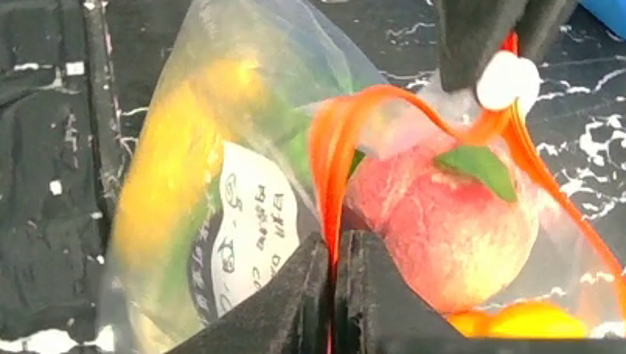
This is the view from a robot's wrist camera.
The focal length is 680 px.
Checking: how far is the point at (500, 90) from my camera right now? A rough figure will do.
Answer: Looks like 7 inches.
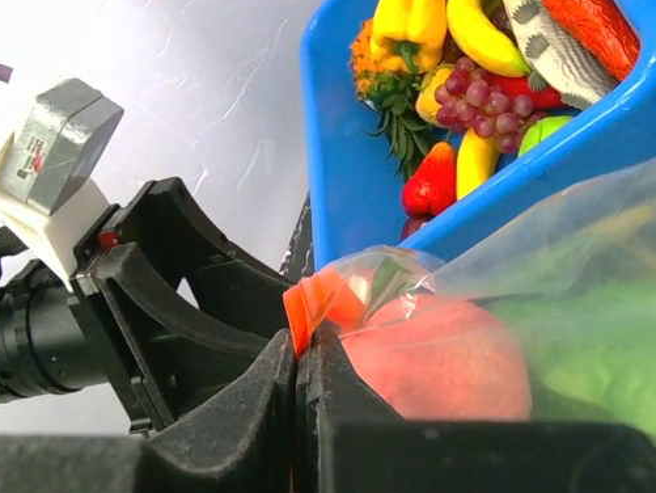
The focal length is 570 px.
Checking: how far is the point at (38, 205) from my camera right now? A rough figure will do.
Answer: Looks like 8 inches.
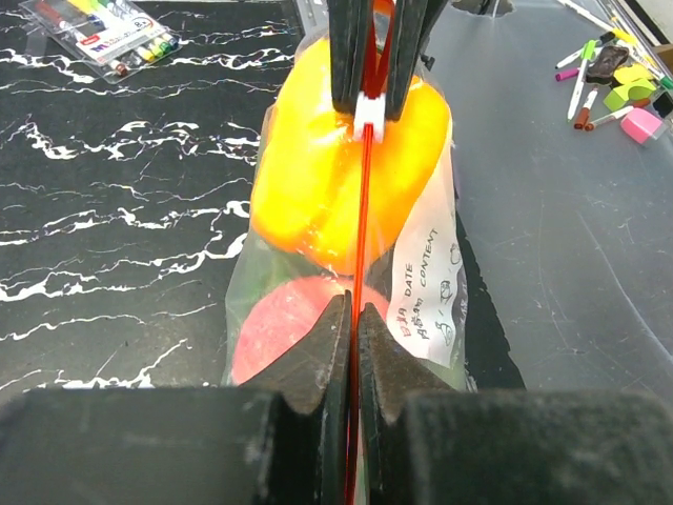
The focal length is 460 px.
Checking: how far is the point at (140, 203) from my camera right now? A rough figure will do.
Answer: Looks like 18 inches.
